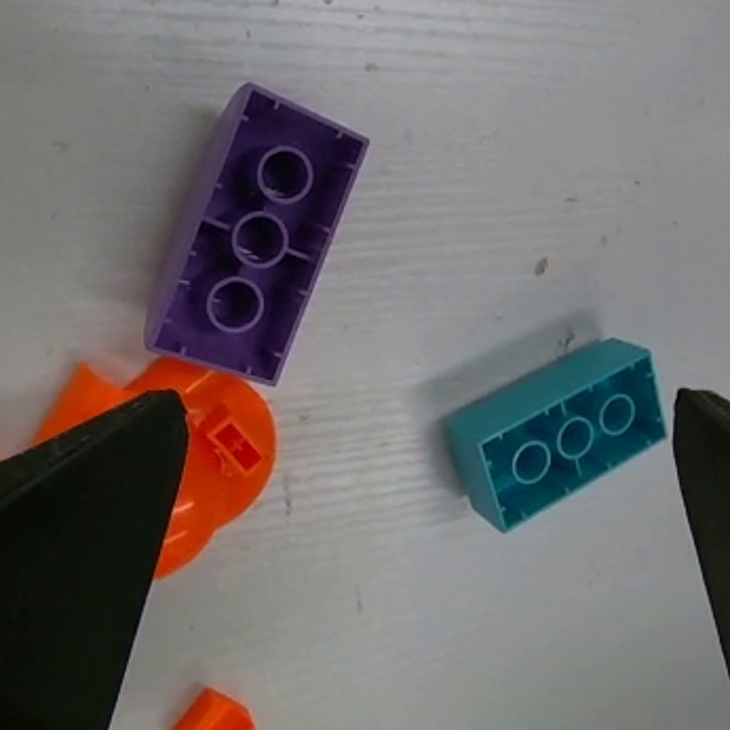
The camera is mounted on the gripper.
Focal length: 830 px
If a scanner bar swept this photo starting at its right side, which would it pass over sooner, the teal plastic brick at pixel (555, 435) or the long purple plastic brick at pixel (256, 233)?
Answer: the teal plastic brick
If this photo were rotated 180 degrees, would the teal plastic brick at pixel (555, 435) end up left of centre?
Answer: yes
